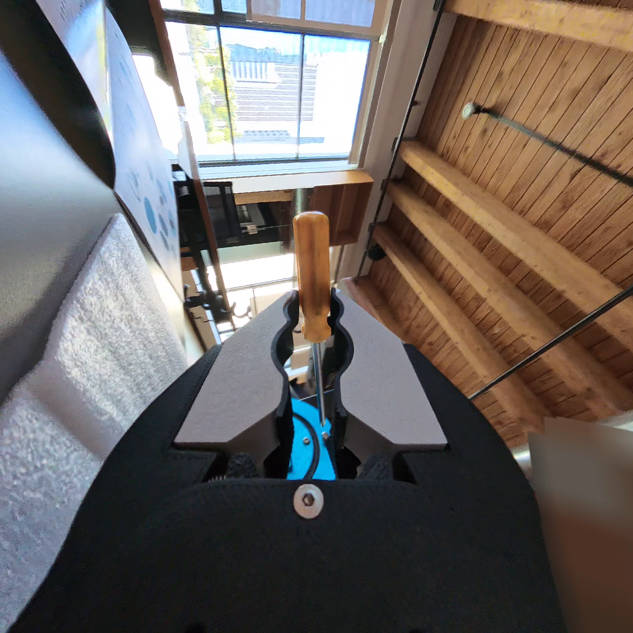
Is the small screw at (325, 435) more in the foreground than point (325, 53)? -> yes
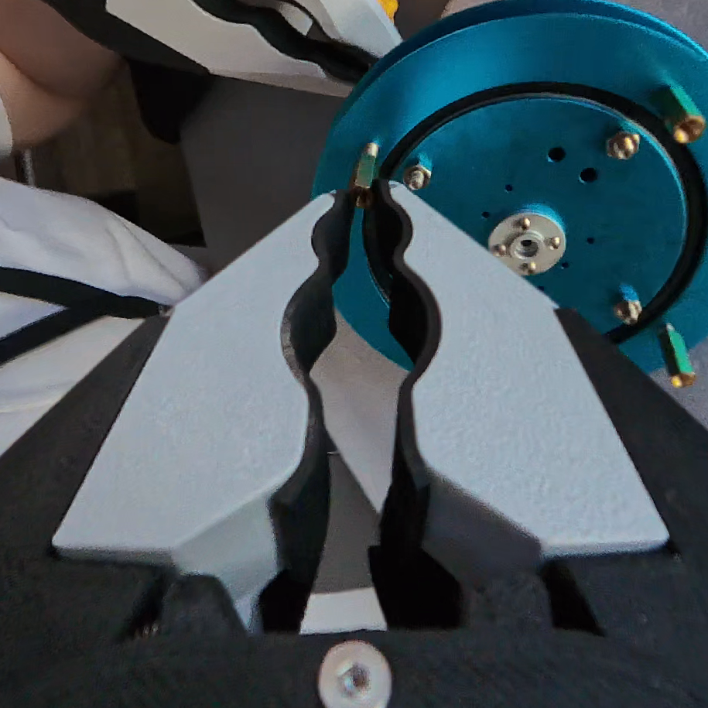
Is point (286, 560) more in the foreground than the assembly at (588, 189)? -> yes
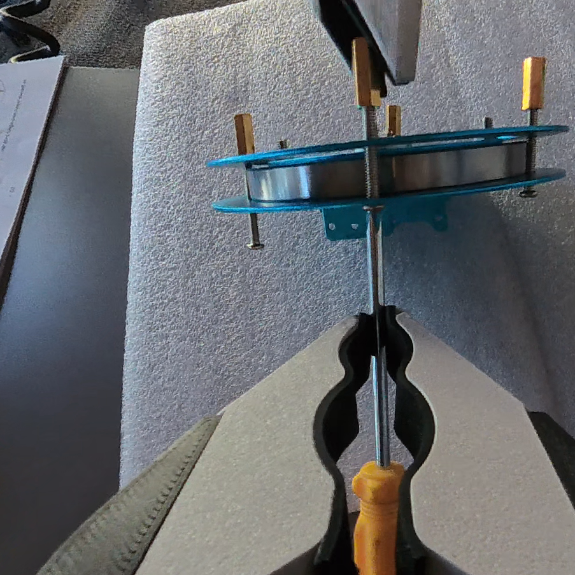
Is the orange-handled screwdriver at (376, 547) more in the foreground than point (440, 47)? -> yes
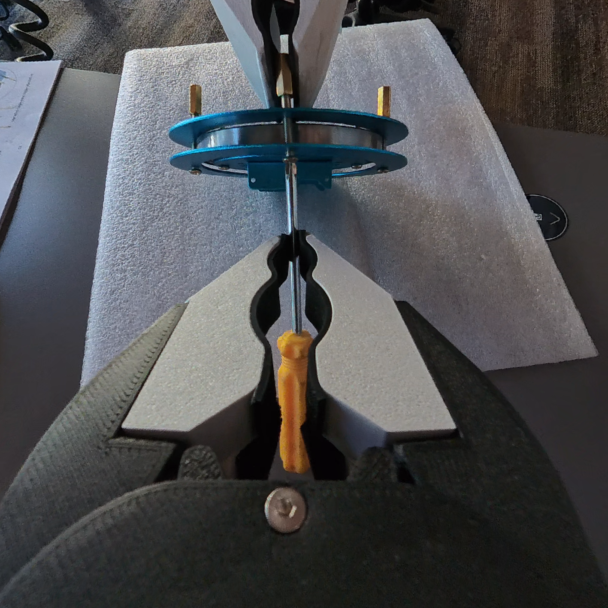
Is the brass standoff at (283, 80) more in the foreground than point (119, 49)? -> yes
